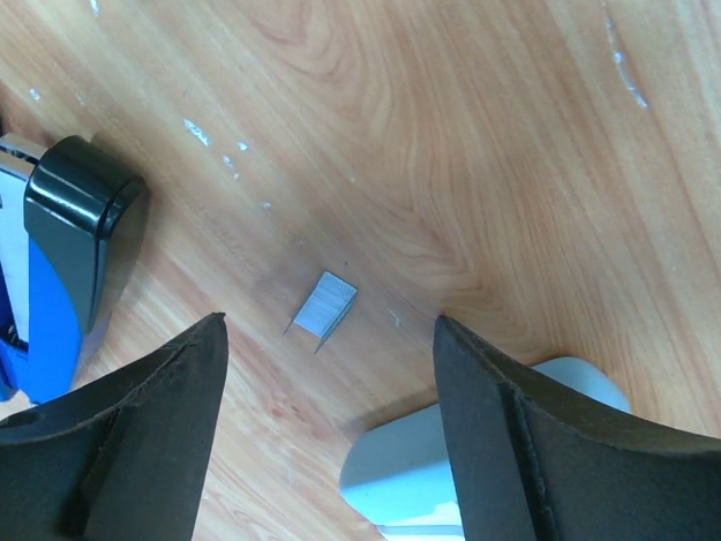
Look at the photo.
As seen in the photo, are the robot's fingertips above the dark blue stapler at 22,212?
No.
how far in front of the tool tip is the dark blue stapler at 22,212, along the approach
I'd say 2.2 centimetres.
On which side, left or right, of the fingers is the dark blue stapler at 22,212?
Left!
